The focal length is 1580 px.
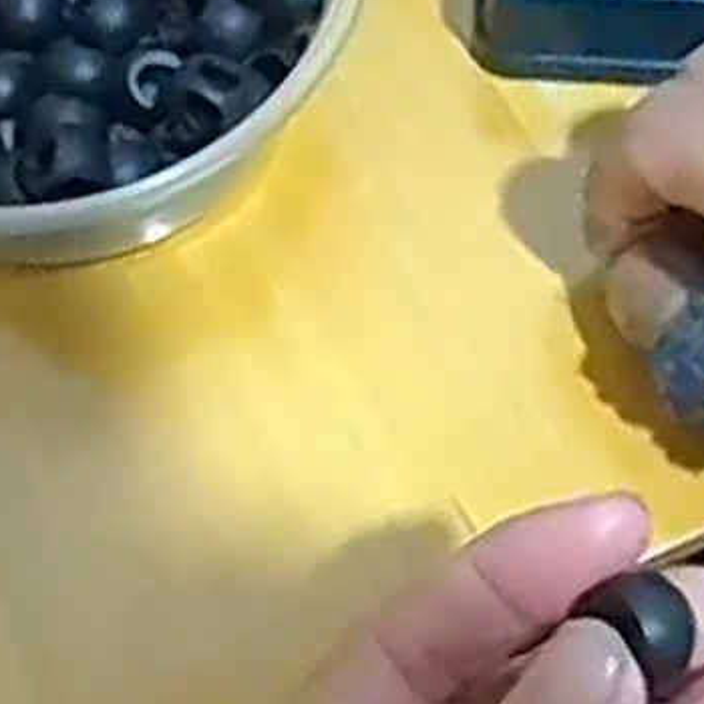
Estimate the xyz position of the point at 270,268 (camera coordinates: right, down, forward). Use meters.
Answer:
(-0.019, -0.019, 0.364)

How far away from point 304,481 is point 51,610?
59mm

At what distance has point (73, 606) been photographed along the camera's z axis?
33.4 centimetres

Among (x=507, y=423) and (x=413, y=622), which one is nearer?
(x=413, y=622)

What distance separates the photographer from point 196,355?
14.13 inches

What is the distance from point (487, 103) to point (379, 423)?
0.088 m

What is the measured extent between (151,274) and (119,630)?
8.0 centimetres

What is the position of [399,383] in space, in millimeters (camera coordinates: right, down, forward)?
(10, 7, 350)

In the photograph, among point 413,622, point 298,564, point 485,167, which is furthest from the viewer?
point 485,167

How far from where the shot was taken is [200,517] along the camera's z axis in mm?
343

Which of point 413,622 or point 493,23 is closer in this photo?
point 413,622

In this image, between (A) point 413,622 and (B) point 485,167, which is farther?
(B) point 485,167

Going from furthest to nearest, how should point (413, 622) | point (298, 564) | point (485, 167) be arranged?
point (485, 167) → point (298, 564) → point (413, 622)

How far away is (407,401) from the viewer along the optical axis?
0.348 m

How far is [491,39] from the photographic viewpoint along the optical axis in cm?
37.7

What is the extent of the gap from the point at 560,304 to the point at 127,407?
0.325 ft

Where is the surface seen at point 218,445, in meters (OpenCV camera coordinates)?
(-0.029, 0.020, 0.349)

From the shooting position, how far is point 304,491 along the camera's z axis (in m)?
0.343

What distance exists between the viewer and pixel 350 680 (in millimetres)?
255

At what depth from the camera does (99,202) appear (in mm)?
318

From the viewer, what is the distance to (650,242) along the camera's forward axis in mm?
329

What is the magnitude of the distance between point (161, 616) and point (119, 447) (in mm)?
38

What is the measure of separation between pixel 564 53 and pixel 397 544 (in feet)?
0.401
